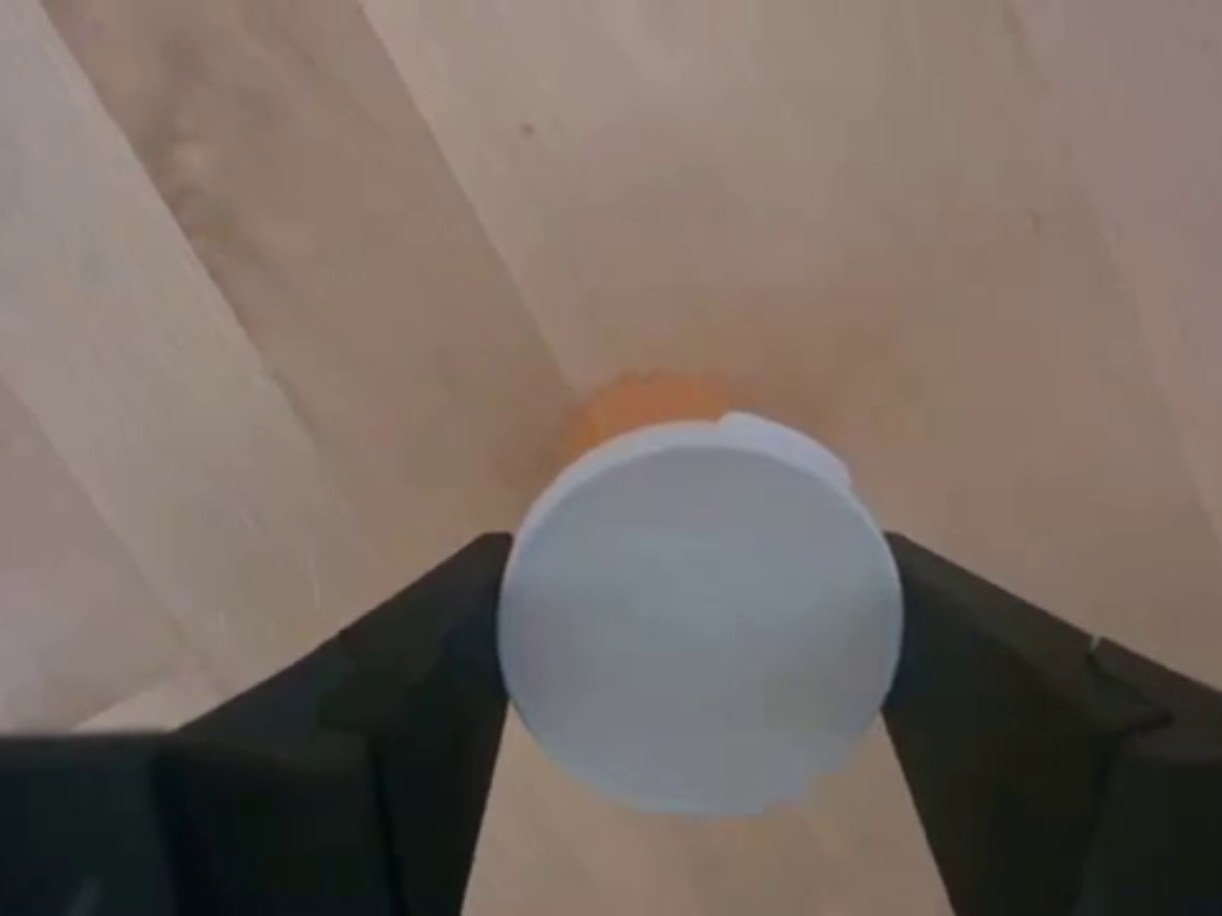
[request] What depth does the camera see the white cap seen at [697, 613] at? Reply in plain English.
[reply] The distance from the camera to the white cap seen at [697, 613] is 8.9 cm.
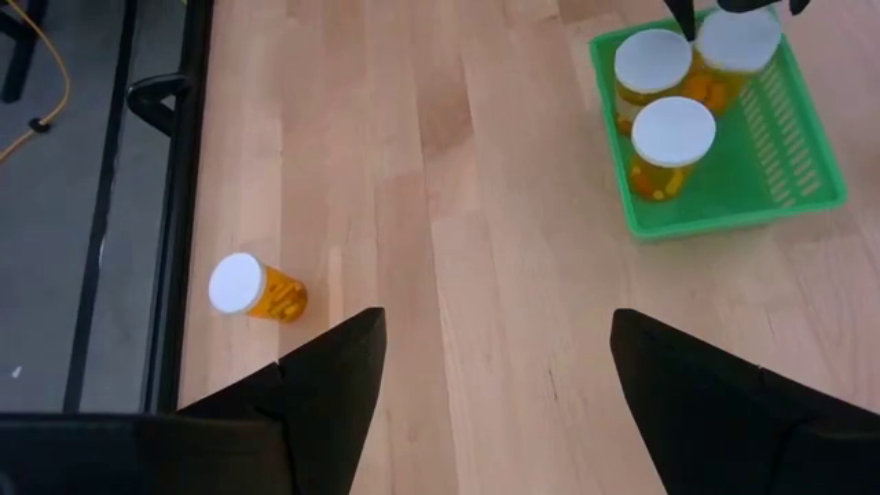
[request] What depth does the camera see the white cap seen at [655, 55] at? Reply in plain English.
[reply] The distance from the camera to the white cap seen at [655, 55] is 28.4 cm.
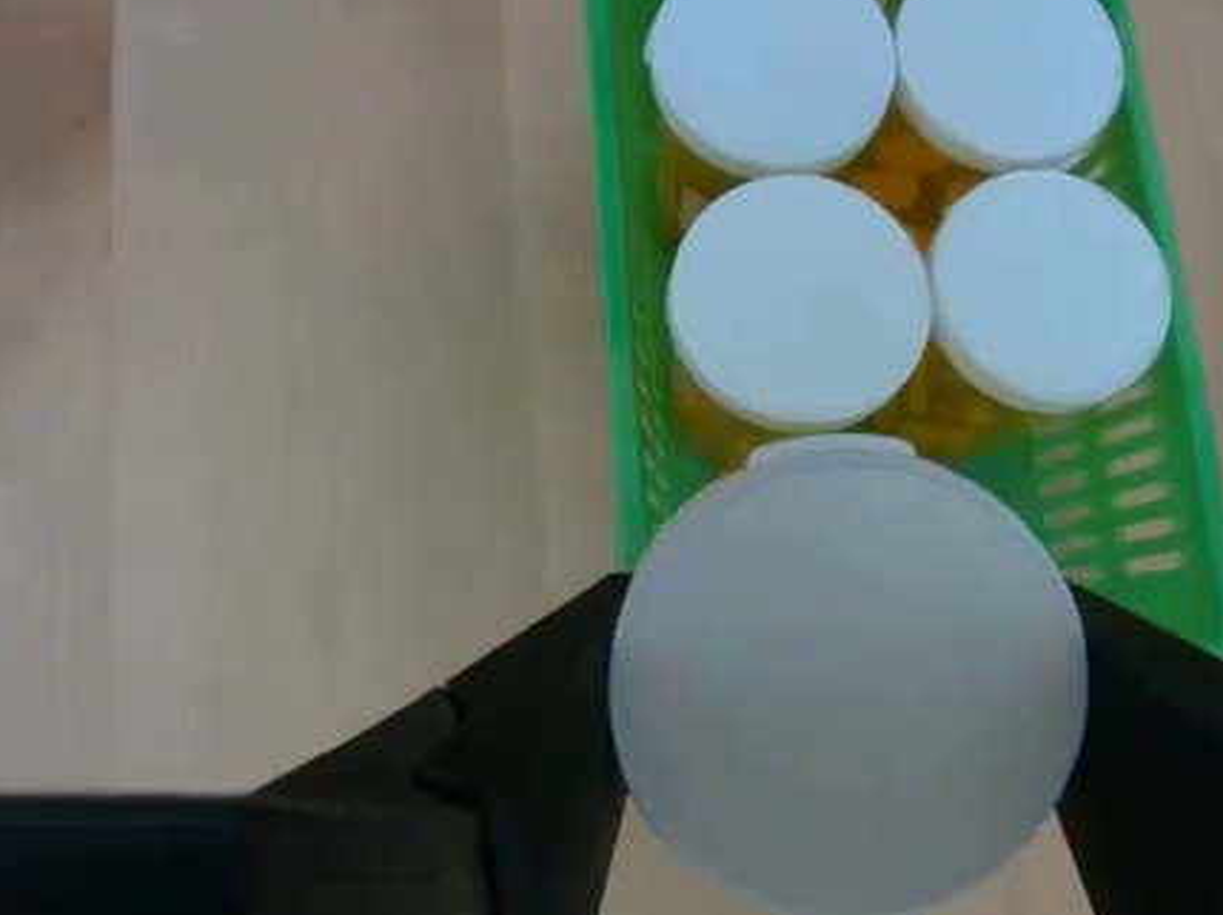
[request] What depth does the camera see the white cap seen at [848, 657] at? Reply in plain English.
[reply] The distance from the camera to the white cap seen at [848, 657] is 8.9 cm.
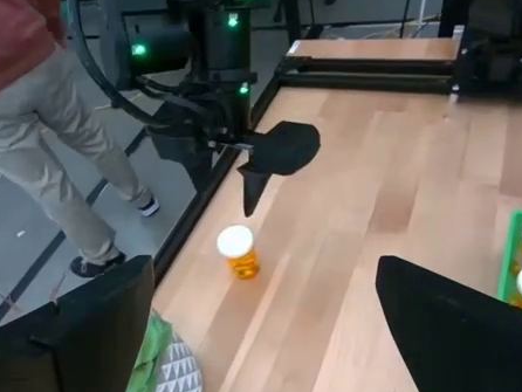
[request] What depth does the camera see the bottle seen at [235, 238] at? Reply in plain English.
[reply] The distance from the camera to the bottle seen at [235, 238] is 47.2 cm.
